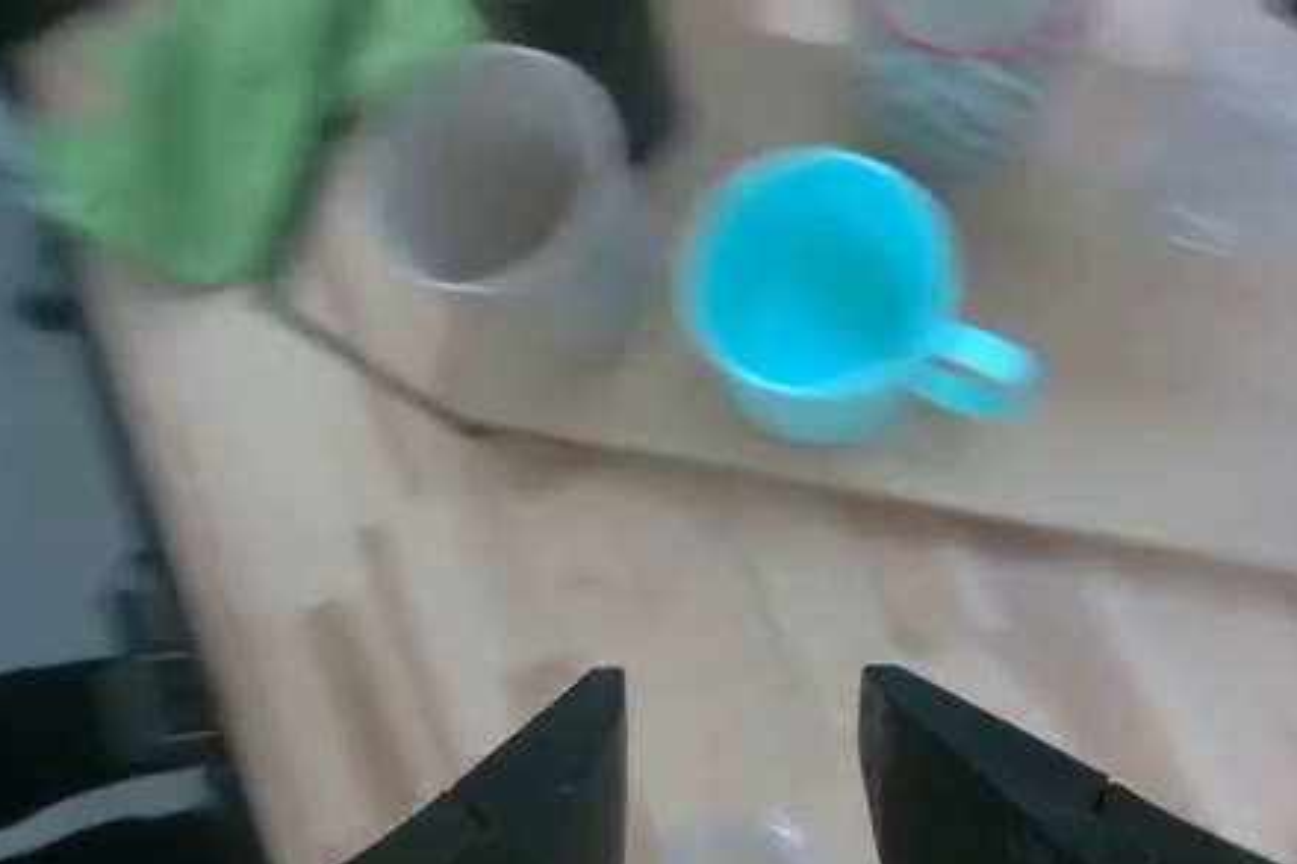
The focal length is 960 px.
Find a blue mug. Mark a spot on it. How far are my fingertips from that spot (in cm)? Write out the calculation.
Where the fingertips would meet: pixel (745, 700), depth ≈ 10.9 cm
Blue mug: pixel (820, 284), depth ≈ 38.8 cm
Ahead = object depth - fingertip depth = 38.8 - 10.9 = 27.9 cm
Right of the fingertips ≈ 5.8 cm
Down from the fingertips ≈ -12.1 cm
Straight-line distance = sqrt(ahead^2 + right^2 + down^2) = sqrt(27.9^2 + 5.8^2 + (-12.1)^2) = 31.0 cm
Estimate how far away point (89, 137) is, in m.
0.531
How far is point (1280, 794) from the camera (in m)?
0.386
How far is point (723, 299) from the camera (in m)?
0.355
